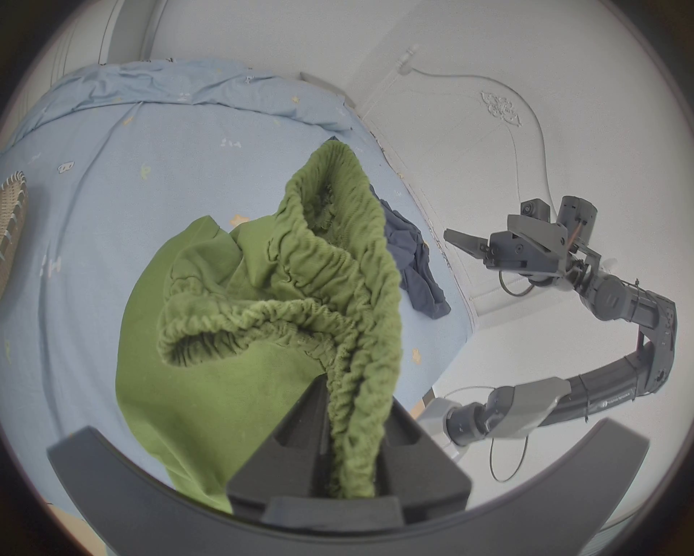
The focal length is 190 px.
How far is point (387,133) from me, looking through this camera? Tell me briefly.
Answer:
Point (387,133) sits 871 mm from the camera.
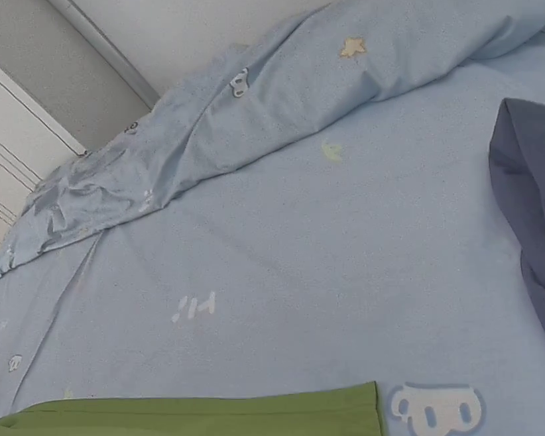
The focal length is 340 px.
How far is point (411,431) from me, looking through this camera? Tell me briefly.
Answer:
Point (411,431) sits 167 mm from the camera.
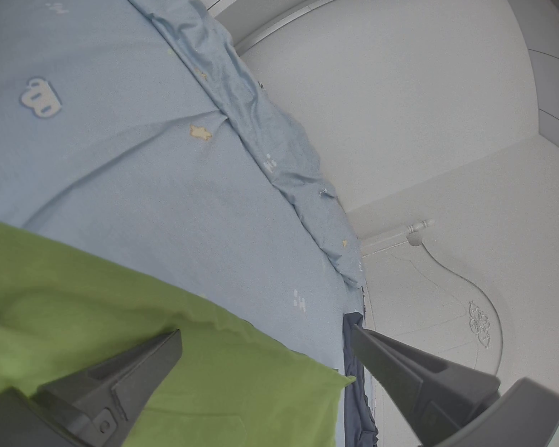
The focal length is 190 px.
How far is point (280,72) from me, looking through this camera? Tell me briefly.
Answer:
Point (280,72) sits 1071 mm from the camera.
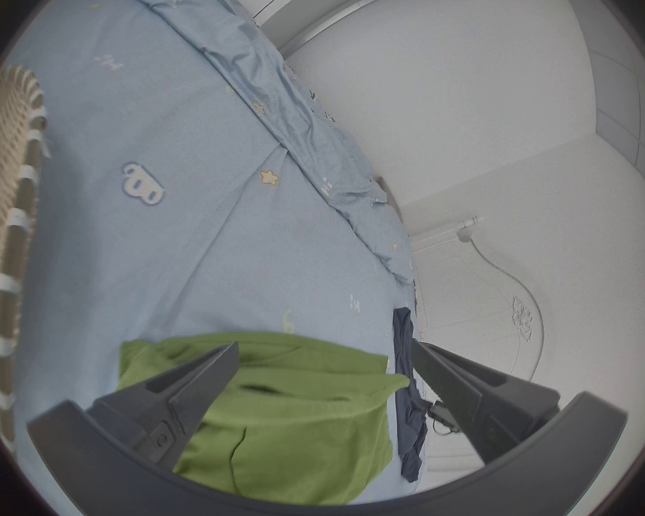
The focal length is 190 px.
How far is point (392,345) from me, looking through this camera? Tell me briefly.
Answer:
Point (392,345) sits 526 mm from the camera.
